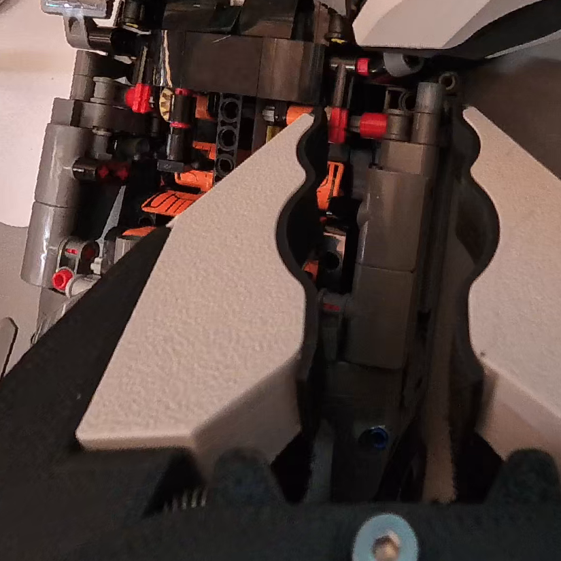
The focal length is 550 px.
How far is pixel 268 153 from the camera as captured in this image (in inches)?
4.42

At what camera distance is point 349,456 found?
0.148 m

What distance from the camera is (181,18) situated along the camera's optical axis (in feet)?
0.495

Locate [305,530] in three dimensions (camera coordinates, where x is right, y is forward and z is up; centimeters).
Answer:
(0.3, 5.7, -2.2)

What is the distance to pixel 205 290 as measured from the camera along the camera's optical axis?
87 millimetres

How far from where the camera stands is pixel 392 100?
0.143 meters

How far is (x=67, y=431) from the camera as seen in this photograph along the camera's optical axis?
74 mm

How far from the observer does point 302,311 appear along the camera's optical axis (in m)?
0.080

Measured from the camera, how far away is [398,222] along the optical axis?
0.439ft

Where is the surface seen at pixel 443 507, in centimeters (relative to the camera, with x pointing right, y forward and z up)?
(1.6, 5.6, -2.1)

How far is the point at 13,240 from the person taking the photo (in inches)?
10.18
